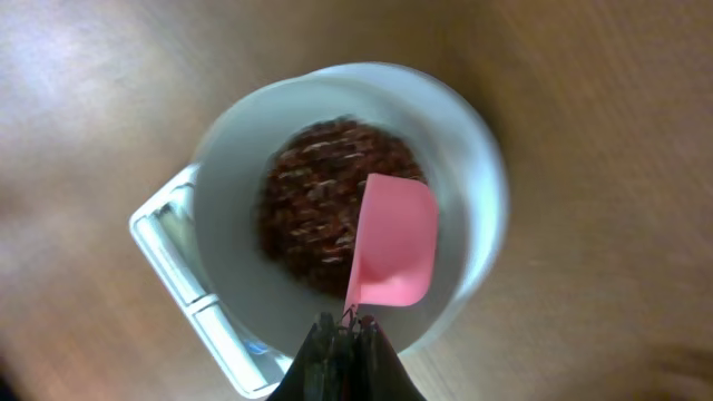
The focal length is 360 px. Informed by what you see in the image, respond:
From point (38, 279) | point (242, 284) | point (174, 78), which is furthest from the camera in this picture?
point (38, 279)

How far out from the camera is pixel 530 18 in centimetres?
19.2

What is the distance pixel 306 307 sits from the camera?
0.185 meters

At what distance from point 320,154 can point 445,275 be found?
0.265 ft

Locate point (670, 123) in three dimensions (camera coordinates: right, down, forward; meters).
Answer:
(0.165, -0.040, 0.187)

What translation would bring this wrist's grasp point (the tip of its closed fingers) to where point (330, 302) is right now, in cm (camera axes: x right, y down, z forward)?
(-1.2, 1.9, 9.4)

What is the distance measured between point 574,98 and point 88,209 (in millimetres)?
335

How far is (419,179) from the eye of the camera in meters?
0.169

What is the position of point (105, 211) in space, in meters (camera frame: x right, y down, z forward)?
(-0.186, 0.008, 0.268)

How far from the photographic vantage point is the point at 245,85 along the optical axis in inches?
9.08

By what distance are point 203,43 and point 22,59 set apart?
14.8 cm

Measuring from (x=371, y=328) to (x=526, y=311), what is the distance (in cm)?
17.3

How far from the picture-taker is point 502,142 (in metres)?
0.205

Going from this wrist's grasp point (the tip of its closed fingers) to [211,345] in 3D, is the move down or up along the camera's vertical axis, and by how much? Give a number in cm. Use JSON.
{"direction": "down", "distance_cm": 6.6}

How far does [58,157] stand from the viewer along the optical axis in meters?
0.270

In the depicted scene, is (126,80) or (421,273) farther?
(126,80)

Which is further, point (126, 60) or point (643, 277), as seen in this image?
point (126, 60)

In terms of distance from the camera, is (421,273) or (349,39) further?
(349,39)

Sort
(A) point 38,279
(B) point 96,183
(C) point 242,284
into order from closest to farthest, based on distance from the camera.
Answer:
(C) point 242,284 < (B) point 96,183 < (A) point 38,279

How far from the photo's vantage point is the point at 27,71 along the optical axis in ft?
0.864

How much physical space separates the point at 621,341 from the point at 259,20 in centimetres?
28.9

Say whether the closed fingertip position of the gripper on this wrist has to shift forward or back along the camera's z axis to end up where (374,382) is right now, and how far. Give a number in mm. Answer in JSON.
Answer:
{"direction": "back", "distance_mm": 35}

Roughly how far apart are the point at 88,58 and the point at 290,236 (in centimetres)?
20.5

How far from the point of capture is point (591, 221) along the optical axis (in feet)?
0.661

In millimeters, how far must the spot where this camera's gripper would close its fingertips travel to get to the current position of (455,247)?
70

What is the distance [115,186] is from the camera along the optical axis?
0.263m

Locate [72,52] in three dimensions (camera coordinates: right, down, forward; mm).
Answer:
(-198, -104, 253)
